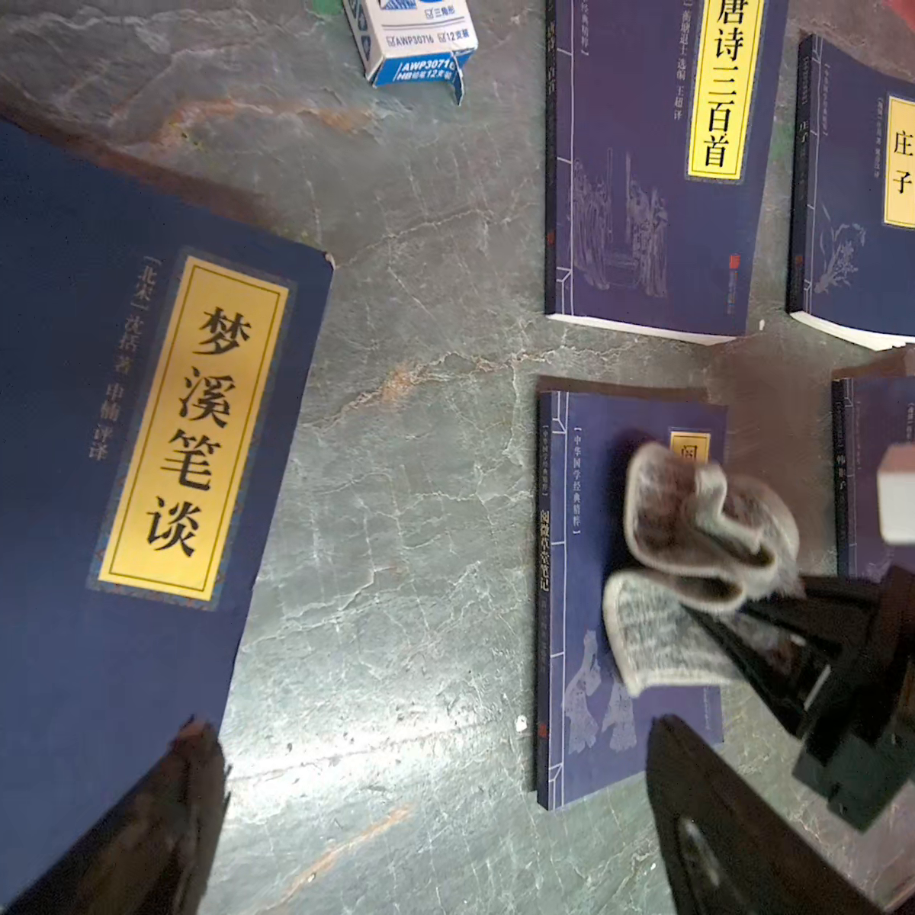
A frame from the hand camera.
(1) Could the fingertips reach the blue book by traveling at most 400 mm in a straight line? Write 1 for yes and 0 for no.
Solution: 1
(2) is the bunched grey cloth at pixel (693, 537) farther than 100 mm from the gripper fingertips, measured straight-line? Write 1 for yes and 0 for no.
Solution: 1
